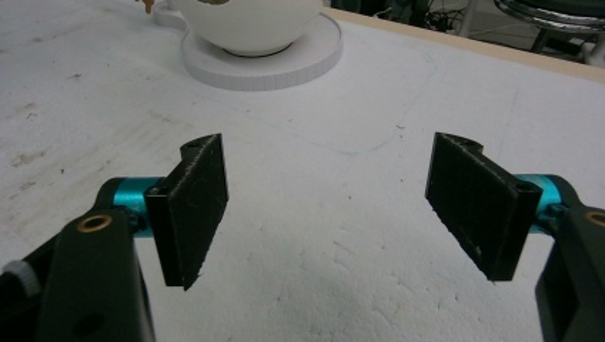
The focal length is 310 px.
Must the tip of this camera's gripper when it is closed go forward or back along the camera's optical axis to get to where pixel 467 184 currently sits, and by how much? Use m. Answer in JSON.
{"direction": "back", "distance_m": 0.021}

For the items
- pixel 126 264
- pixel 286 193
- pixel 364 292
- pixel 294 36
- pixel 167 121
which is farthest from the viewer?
pixel 294 36

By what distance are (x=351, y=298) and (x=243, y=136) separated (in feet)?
0.458

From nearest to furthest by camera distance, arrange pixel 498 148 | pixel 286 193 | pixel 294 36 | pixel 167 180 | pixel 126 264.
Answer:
pixel 126 264
pixel 167 180
pixel 286 193
pixel 498 148
pixel 294 36

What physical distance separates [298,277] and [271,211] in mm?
44

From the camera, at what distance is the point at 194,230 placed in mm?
85

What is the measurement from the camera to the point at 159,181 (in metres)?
0.080

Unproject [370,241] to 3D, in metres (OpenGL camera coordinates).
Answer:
(0.038, -0.039, -0.171)

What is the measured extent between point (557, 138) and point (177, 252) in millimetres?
263

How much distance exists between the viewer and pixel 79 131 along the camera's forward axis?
0.802ft

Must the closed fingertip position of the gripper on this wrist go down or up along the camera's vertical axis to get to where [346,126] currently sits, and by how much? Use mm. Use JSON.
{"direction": "up", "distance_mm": 41}

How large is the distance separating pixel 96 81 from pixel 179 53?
8.4 centimetres

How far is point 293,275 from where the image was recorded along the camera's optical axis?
0.159 metres

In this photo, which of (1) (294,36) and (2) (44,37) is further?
(2) (44,37)

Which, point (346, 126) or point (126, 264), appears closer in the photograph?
point (126, 264)

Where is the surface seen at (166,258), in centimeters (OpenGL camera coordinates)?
(-3.3, -2.2, -7.6)

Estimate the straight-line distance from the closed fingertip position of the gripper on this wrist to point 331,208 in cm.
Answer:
7.7

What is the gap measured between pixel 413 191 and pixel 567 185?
0.112 metres

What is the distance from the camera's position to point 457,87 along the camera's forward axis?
0.268 m

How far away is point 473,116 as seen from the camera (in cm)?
24.2

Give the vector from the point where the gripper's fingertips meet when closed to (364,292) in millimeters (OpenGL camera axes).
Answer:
(22, -54, -40)

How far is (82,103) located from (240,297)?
0.235 m

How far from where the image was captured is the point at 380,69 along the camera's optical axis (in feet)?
0.962

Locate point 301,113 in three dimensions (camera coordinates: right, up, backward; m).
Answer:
(0.000, 0.046, -0.251)

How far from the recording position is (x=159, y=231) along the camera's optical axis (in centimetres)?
7.4

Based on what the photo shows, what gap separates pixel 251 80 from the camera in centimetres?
27.0

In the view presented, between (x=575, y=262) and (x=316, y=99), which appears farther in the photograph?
(x=316, y=99)
